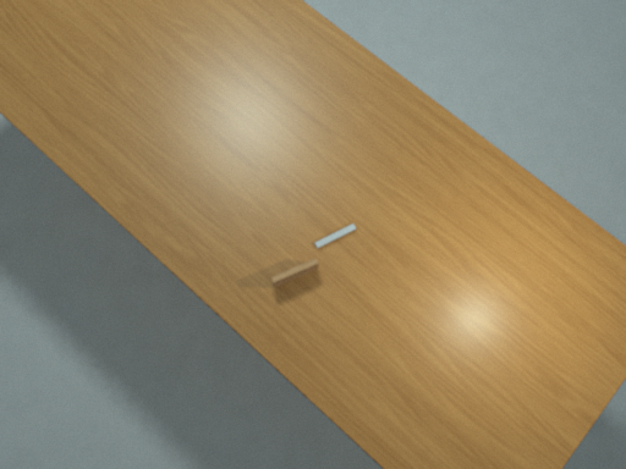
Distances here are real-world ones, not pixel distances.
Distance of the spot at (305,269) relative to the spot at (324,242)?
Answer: About 9 cm.
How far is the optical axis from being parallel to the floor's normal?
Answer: About 16 deg.
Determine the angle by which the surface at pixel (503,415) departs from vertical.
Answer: About 90 deg.
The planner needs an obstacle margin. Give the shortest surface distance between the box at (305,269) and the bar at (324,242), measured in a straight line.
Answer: About 3 cm.
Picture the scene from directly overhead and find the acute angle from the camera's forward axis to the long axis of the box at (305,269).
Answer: About 64 deg.
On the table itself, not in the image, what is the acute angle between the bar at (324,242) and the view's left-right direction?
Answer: About 28 deg.
